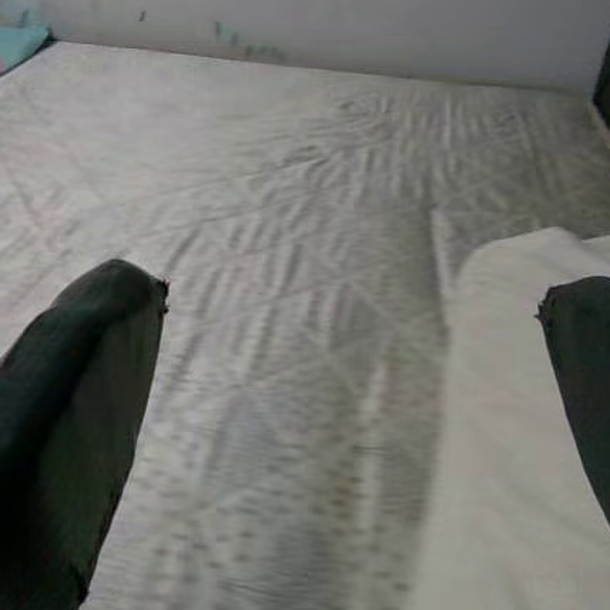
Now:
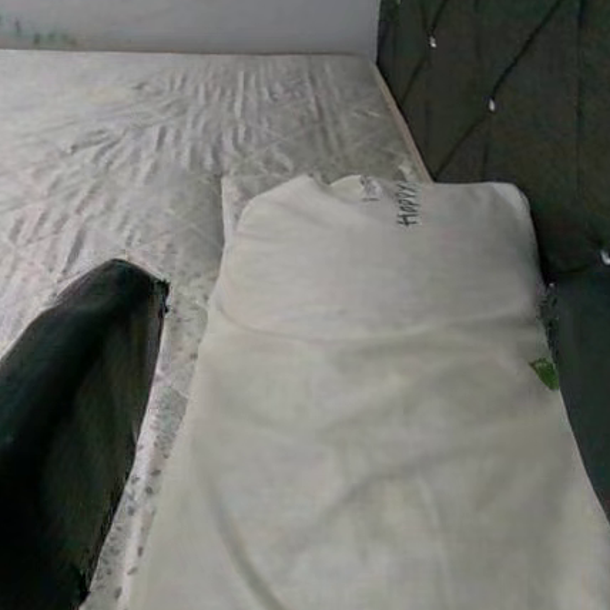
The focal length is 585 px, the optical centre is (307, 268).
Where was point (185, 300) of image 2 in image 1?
[404, 339]
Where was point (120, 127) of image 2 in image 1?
[329, 145]
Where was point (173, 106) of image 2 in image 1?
[380, 129]
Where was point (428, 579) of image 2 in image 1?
out of view
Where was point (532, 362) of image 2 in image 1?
out of view
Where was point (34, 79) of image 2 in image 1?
[247, 89]
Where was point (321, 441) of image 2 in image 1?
out of view
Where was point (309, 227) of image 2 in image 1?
hidden
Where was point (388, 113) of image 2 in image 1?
out of view
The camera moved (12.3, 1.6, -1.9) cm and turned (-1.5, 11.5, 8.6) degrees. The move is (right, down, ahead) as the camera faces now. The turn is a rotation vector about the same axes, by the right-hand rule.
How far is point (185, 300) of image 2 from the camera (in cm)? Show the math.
In image 1: (404, 339)
Lens distortion: small
Without the rotation = (404, 339) rotated by (1.5, -11.5, -8.6) degrees = (294, 316)
Shift in x = 294 − 185 = 109 px
Pixels from centre = 294 − 307 = -13 px
Depth = (focal length × move right − pixels from centre × move ahead) ÷ shift = (585 × 12.3 − (-13) × (-1.9)) ÷ 109 = (7195.5 − 24.7) ÷ 109 = 7170.8 ÷ 109 = 65.8 cm
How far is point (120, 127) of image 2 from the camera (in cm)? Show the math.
In image 1: (329, 145)
Lens distortion: small
Without the rotation = (329, 145) rotated by (1.5, -11.5, -8.6) degrees = (191, 134)
Shift in x = 191 − 120 = 71 px
Pixels from centre = 191 − 307 = -116 px
Depth = (focal length × move right − pixels from centre × move ahead) ÷ shift = (585 × 12.3 − (-116) × (-1.9)) ÷ 71 = (7195.5 − 220.4) ÷ 71 = 6975.1 ÷ 71 = 98.2 cm
